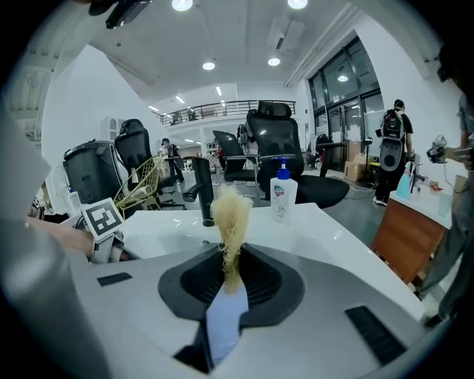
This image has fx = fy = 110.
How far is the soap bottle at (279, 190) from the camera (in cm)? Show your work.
Real size ≈ 6.5 cm
Edges: (270, 190), (296, 190)
Apparent size = 296 - 270 = 26 px
Distance from the camera = focal length * real size / apparent size = 110 * 6.5 / 26 = 27.5 cm
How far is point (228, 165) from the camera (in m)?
1.210
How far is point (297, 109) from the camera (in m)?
4.342
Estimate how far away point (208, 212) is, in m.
0.290
